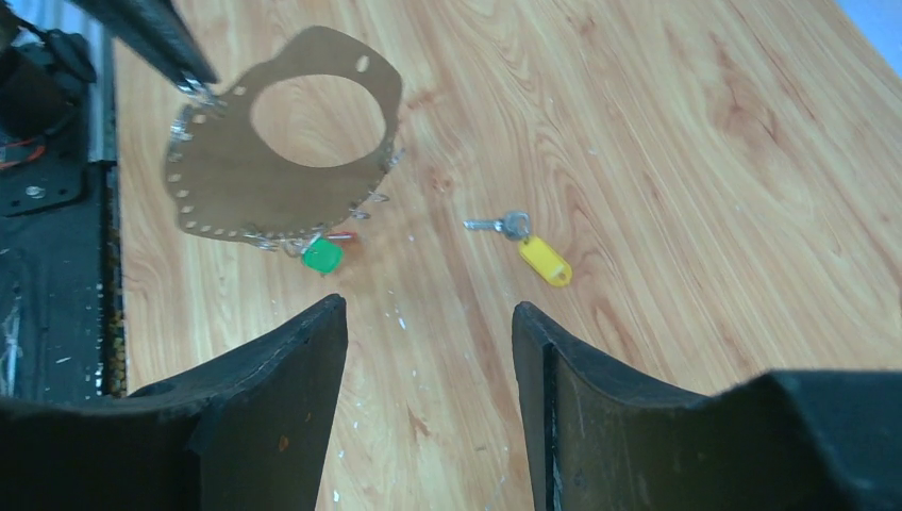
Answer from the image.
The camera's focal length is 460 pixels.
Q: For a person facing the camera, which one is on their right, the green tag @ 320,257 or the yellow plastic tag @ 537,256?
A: The green tag.
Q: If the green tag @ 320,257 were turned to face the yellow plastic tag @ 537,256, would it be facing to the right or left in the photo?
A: Right.
